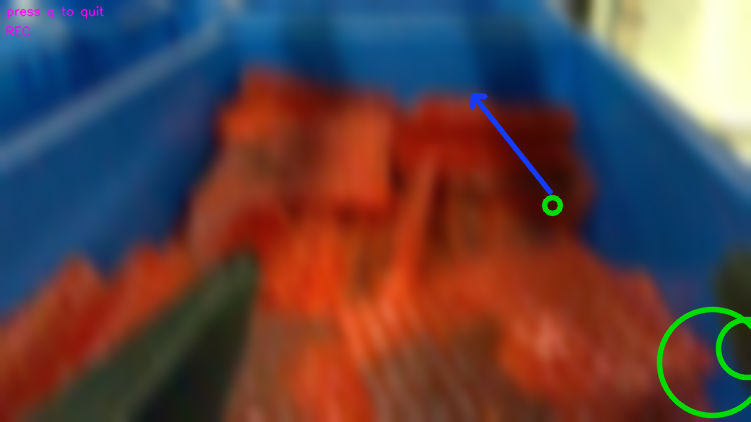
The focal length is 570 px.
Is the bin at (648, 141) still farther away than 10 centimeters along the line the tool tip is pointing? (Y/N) Y
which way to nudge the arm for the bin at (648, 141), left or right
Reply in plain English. My answer: right.
